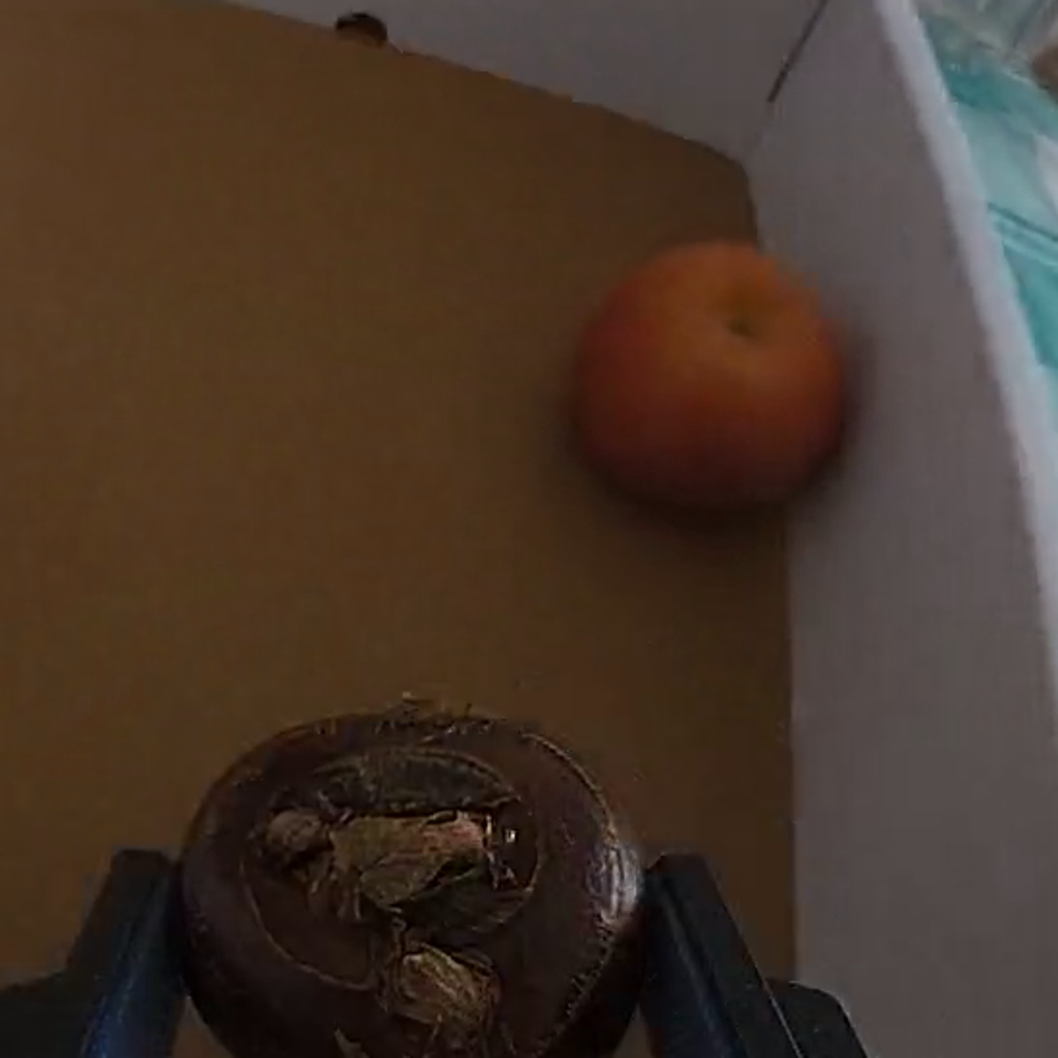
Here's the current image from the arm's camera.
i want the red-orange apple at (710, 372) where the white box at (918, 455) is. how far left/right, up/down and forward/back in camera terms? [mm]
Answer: 42 millimeters right; 19 millimeters down; 19 millimeters back
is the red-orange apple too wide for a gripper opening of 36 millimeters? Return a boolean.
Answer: true
